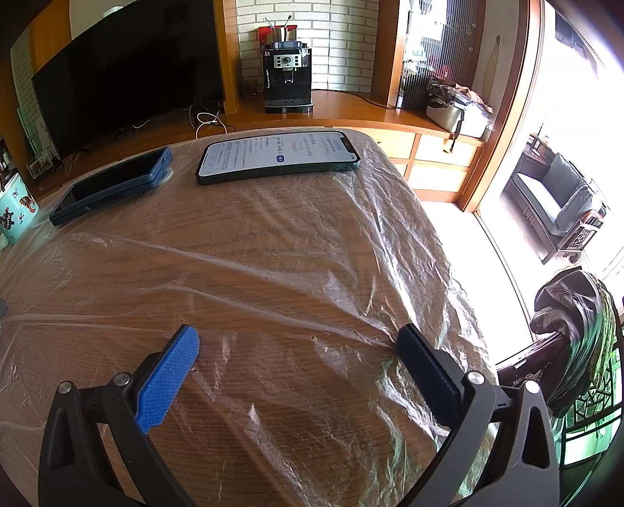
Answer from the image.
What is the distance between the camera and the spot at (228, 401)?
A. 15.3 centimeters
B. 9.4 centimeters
B.
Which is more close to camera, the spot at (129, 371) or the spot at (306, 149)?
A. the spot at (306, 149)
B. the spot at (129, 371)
B.
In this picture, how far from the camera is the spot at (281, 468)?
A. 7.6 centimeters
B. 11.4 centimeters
A.
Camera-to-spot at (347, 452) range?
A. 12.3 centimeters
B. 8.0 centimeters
B.
